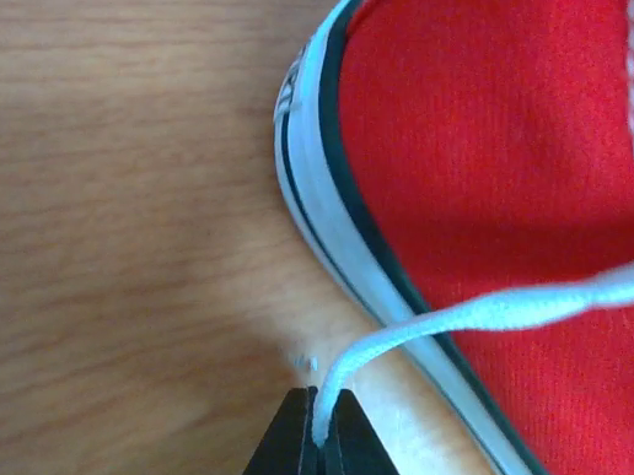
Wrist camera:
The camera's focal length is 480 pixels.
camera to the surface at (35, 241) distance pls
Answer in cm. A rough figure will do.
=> The camera is 8 centimeters from the surface at (35, 241).
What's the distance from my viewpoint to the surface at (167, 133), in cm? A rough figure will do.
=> Estimated at 9 centimeters.
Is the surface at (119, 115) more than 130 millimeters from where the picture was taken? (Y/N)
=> N
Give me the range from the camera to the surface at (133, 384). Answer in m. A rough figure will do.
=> The surface at (133, 384) sits about 0.09 meters away.
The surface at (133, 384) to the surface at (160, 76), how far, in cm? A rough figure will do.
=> It comes to 6 centimeters.
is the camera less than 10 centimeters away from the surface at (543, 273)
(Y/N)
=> Y
